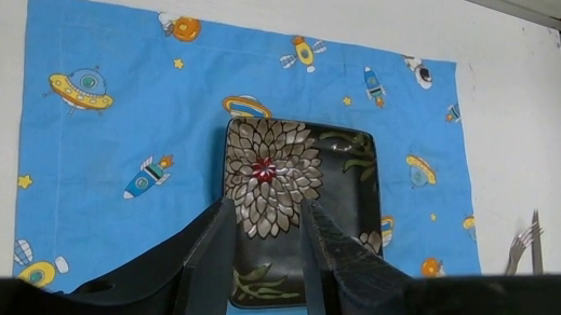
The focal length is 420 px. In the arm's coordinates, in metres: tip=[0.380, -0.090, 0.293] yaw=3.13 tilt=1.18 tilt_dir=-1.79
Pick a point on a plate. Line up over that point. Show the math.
Plate: at (282, 162)
Going straight down, the gripper lands at: (141, 243)
Offset right in the picture ~ 0.140 m
Offset up in the picture ~ 0.089 m
Picture right, in the arm's axes = (cos(yaw), sin(yaw)) = (cos(3.13), sin(3.13)) = (-1.000, 0.012)
Picture up, in the arm's axes = (-sin(yaw), cos(yaw)) = (-0.012, -1.000)
Move = offset right * picture right + offset up * picture up = 0.140 * (-1.000, 0.012) + 0.089 * (-0.012, -1.000) = (-0.141, -0.087) m
New position = tip + move = (0.380, -0.090) + (-0.141, -0.087) = (0.239, -0.177) m
Distance to move = sqrt((-0.141)**2 + (-0.087)**2) = 0.166 m
Already lined up (within 0.02 m)? 0.166 >= 0.02, so no
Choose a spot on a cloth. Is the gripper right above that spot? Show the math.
Cloth: at (133, 90)
Going straight down, the gripper lands at: (141, 243)
Offset right in the picture ~ -0.019 m
Offset up in the picture ~ 0.146 m
Picture right, in the arm's axes = (cos(yaw), sin(yaw)) = (cos(3.13), sin(3.13)) = (-1.000, 0.012)
Picture up, in the arm's axes = (-sin(yaw), cos(yaw)) = (-0.012, -1.000)
Move = offset right * picture right + offset up * picture up = -0.019 * (-1.000, 0.012) + 0.146 * (-0.012, -1.000) = (0.017, -0.146) m
New position = tip + move = (0.380, -0.090) + (0.017, -0.146) = (0.397, -0.236) m
Distance to move = sqrt(0.017**2 + (-0.146)**2) = 0.147 m
Lined up (within 0.02 m)? 0.147 >= 0.02, so no
